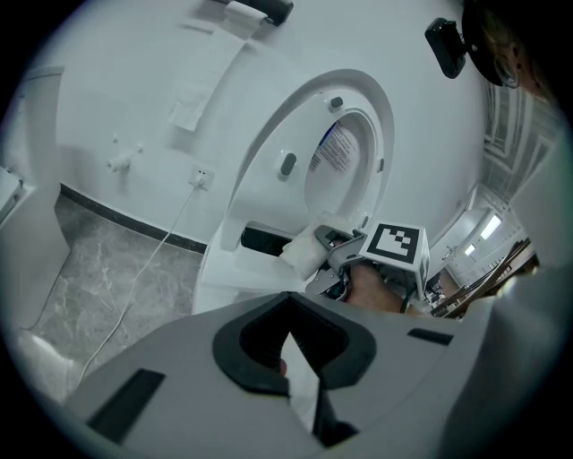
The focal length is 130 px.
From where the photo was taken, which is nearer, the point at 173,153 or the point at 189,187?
the point at 173,153

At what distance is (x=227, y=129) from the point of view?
0.363m

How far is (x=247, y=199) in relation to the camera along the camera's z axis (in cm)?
21.4

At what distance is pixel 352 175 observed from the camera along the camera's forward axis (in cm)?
37.7

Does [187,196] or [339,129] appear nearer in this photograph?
[339,129]

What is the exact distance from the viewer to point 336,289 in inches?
6.17

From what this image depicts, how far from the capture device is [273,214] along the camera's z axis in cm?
25.2

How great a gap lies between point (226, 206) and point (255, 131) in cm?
31.6

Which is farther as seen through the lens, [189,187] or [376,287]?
[189,187]

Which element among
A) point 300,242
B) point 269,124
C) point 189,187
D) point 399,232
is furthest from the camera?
point 189,187

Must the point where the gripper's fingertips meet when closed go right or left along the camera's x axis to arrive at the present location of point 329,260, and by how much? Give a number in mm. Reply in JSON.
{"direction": "right", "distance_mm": 48}

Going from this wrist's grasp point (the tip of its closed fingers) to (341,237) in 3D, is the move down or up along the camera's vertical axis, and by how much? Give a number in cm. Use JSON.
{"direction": "up", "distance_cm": 4.0}

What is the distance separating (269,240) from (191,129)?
1.303 feet

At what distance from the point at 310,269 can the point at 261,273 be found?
0.423 ft

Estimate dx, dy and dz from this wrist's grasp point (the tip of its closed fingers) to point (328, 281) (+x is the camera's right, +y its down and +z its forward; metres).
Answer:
(0.045, 0.015, 0.054)

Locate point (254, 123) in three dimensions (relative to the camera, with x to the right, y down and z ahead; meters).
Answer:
(-0.105, -0.343, 0.369)

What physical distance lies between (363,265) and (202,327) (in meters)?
0.169

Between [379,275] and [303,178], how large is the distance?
0.641 ft

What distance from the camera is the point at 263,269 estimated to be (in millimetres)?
299

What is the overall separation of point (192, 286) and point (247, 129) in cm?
70.4

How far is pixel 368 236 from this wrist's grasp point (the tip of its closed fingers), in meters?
0.107

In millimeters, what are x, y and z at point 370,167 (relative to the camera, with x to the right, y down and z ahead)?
(237, -174, 329)

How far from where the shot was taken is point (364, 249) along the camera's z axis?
138mm

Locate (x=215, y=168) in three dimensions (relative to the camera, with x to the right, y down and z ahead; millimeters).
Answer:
(-261, -220, 435)

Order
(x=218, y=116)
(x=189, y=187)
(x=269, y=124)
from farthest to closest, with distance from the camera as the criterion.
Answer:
(x=189, y=187) → (x=218, y=116) → (x=269, y=124)

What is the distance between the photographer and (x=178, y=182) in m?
0.431

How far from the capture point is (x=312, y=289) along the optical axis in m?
0.169
